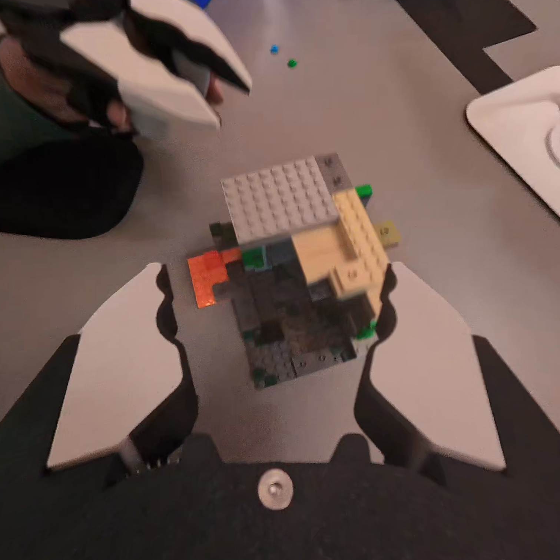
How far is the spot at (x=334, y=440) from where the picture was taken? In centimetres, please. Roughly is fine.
Roughly 23 centimetres.
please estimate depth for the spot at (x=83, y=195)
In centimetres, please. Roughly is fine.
Looks like 28 centimetres.
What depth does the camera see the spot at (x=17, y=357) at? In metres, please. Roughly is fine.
The camera is 0.25 metres from the spot at (x=17, y=357).
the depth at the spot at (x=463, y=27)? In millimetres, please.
It's 389 millimetres away.
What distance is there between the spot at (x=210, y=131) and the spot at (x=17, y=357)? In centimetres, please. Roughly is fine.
Approximately 28 centimetres.
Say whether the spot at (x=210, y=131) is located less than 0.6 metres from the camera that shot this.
Yes
